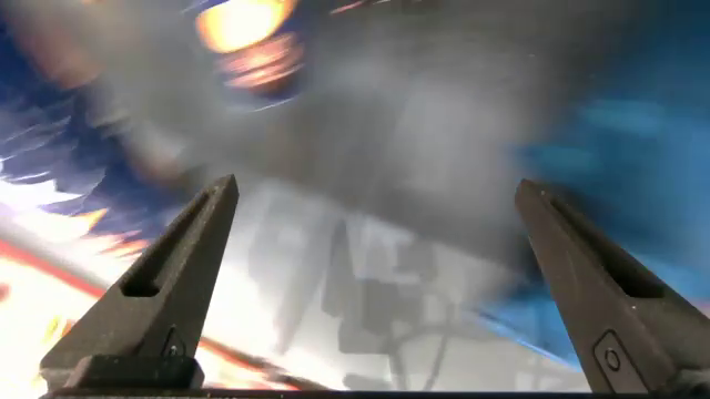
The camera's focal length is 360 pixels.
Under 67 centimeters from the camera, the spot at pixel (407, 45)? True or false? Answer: true
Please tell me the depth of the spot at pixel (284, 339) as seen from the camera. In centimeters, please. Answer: The depth is 26.3 centimeters.
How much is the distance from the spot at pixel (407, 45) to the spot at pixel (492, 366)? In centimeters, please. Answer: Somewhere around 27.0 centimeters.
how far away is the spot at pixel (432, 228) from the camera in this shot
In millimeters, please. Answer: 291 millimeters from the camera.
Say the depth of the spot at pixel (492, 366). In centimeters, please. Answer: I'd say 26.1 centimeters.
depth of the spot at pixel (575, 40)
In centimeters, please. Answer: It's 29.4 centimeters away.
